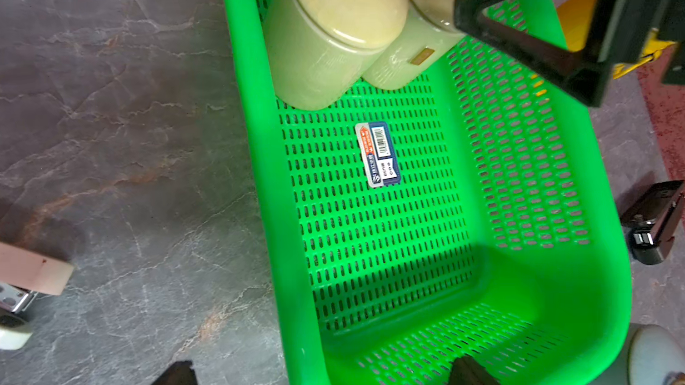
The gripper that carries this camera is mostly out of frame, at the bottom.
How much reach is still needed along the approach axis to get level with the green basket located at (476, 260) in inches? Round it. Say it as you would aloud. -> Seven inches.
What lateral offset do the fingertips have to make up to be aligned with the green basket located at (476, 260) in inches? Round it. Say it as you would aloud. -> Right six inches.
